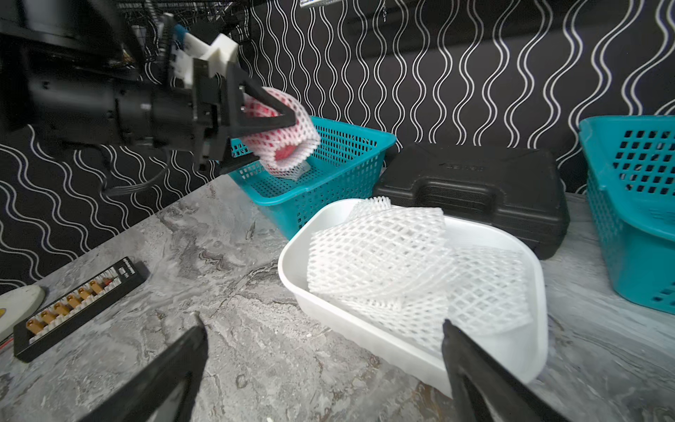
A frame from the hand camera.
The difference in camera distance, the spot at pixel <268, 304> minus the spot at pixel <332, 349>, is 0.055 m.
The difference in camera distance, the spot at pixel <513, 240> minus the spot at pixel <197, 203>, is -0.316 m.
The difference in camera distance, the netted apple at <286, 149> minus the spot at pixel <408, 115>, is -0.202 m.
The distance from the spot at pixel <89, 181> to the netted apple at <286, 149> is 0.493 m.
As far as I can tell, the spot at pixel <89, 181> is 0.499 m from the camera.
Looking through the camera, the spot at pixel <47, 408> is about 0.244 m away.
